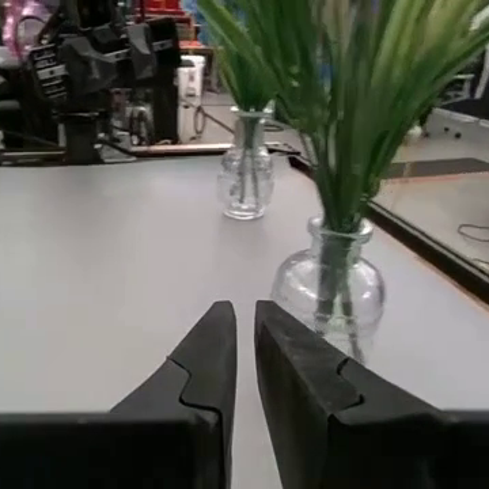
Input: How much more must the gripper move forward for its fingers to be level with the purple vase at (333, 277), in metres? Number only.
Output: 0.13
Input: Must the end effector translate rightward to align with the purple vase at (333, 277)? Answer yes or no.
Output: Yes
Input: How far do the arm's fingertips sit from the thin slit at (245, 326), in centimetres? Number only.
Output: 2
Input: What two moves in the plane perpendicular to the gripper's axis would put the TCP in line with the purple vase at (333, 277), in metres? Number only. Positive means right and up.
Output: (0.06, -0.05)
